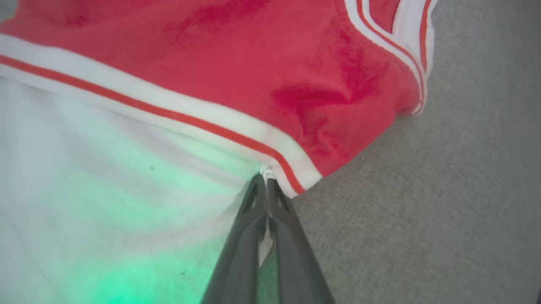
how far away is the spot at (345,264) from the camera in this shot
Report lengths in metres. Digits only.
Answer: 0.088
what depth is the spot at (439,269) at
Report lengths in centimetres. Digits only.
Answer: 9.4
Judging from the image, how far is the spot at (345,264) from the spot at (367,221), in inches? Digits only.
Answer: 0.8
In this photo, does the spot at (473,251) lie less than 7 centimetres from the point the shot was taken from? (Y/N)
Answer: N.
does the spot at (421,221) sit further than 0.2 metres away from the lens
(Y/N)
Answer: N.
